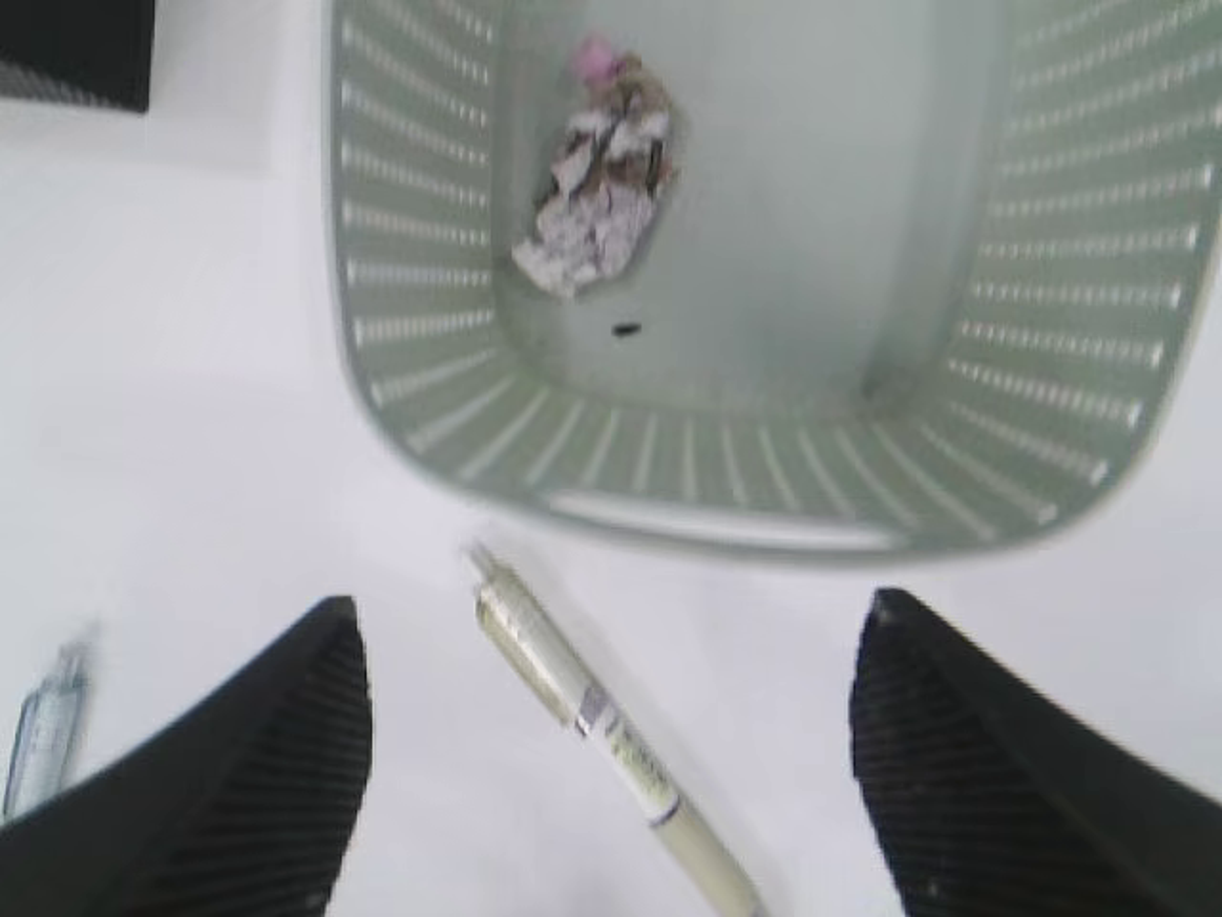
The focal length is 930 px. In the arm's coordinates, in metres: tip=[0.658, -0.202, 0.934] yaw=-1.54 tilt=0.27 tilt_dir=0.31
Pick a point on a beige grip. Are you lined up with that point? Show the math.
Beige grip: pixel (684, 831)
Where the gripper would land: (629, 464)
Error right in the picture ≈ 0.014 m
Error up in the picture ≈ -0.110 m
Picture right, in the arm's axes = (cos(yaw), sin(yaw)) = (cos(-1.54), sin(-1.54)) = (0.031, -1.000)
Picture up, in the arm's axes = (-sin(yaw), cos(yaw)) = (1.000, 0.031)
Move = error right · picture right + error up · picture up = 0.014 · (0.031, -1.000) + (-0.110) · (1.000, 0.031) = (-0.110, -0.017) m
Target = tip + move = (0.658, -0.202) + (-0.110, -0.017) = (0.548, -0.219) m
Length of the move = √((-0.110)² + (-0.017)²) = 0.111 m
Lined up (within 0.02 m)? 0.111 ≥ 0.02, so no
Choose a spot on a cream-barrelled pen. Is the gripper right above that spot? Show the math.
Cream-barrelled pen: pixel (516, 621)
Where the gripper would land: (629, 464)
Error right in the picture ≈ -0.033 m
Error up in the picture ≈ -0.052 m
Picture right, in the arm's axes = (cos(yaw), sin(yaw)) = (cos(-1.54), sin(-1.54)) = (0.031, -1.000)
Picture up, in the arm's axes = (-sin(yaw), cos(yaw)) = (1.000, 0.031)
Move = error right · picture right + error up · picture up = -0.033 · (0.031, -1.000) + (-0.052) · (1.000, 0.031) = (-0.053, 0.031) m
Target = tip + move = (0.658, -0.202) + (-0.053, 0.031) = (0.605, -0.171) m
Length of the move = √((-0.053)² + 0.031²) = 0.061 m
Lined up (within 0.02 m)? 0.061 ≥ 0.02, so no
